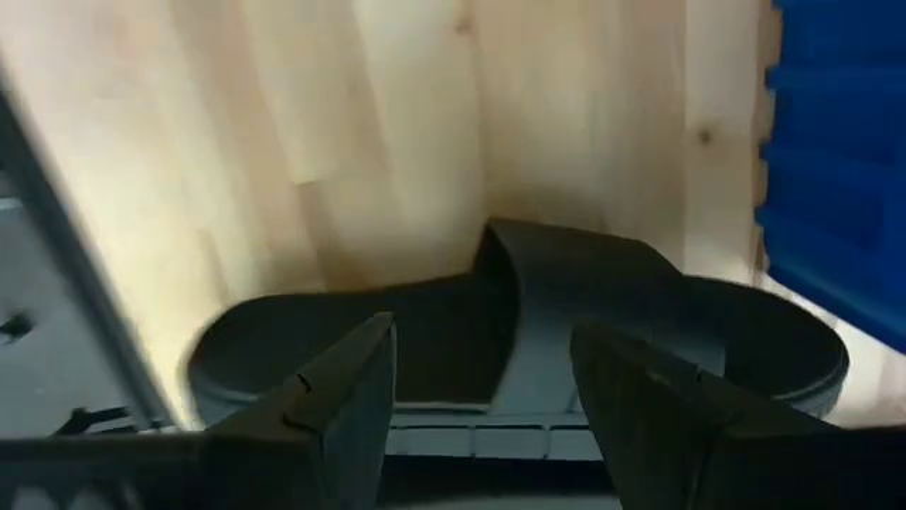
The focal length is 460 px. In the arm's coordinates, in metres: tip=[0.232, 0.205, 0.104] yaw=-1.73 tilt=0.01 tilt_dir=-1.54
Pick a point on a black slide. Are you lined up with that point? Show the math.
Black slide: pixel (538, 326)
Spot straight below the gripper: (471, 208)
Gap right in the image: about 0.018 m
Gap up in the image: about -0.019 m
Image right, in the arm's axes = (cos(yaw), sin(yaw)) = (cos(-1.73), sin(-1.73)) = (-0.159, -0.987)
Image up, in the arm's axes = (-sin(yaw), cos(yaw)) = (0.987, -0.159)
Move = gap right * image right + gap up * image up = 0.018 * (-0.159, -0.987) + (-0.019) * (0.987, -0.159) = (-0.022, -0.015) m
Target = tip + move = (0.232, 0.205) + (-0.022, -0.015) = (0.210, 0.190) m
Distance to move = sqrt((-0.022)^2 + (-0.015)^2) = 0.027 m
Lined up (within 0.02 m)? 0.027 >= 0.02, so no
